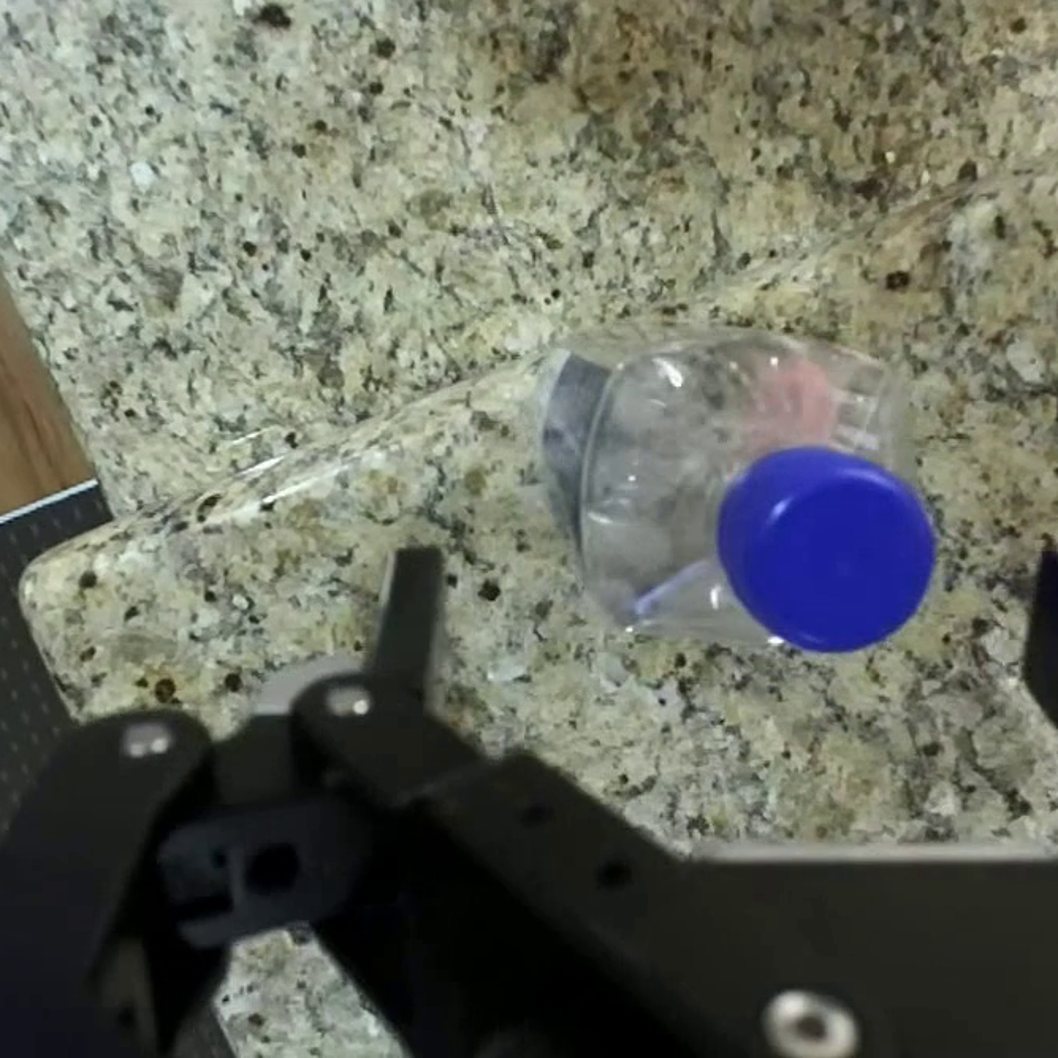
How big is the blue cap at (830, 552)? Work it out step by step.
True size ~ 3.3 cm
Edge pixels: (724, 499), (922, 598)
Size in the image = sqrt((922 - 724)**2 + (598 - 499)**2) = 221 px
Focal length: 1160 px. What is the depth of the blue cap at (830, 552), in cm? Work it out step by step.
Depth = focal length * true size / size in the image = 1160 * 3.3 / 221 = 17.3 cm
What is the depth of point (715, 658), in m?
0.365
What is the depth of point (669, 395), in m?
0.216
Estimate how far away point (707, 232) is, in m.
0.458
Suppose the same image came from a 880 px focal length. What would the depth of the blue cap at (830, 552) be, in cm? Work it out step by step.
Depth = focal length * true size / size in the image = 880 * 3.3 / 221 = 13.1 cm
